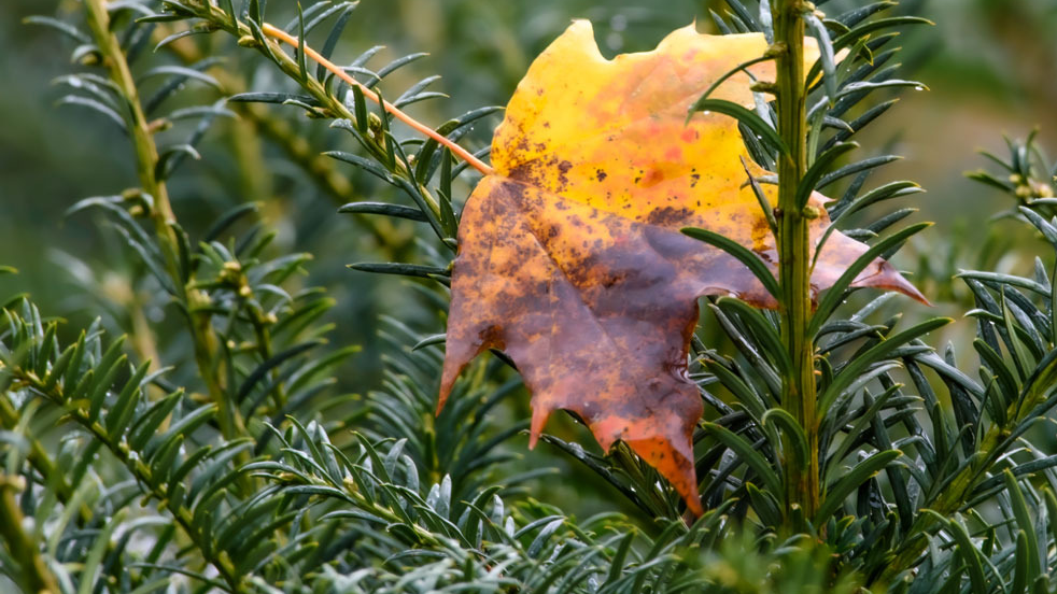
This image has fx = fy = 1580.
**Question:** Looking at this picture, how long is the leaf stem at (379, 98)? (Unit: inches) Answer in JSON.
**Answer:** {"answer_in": 2.5}

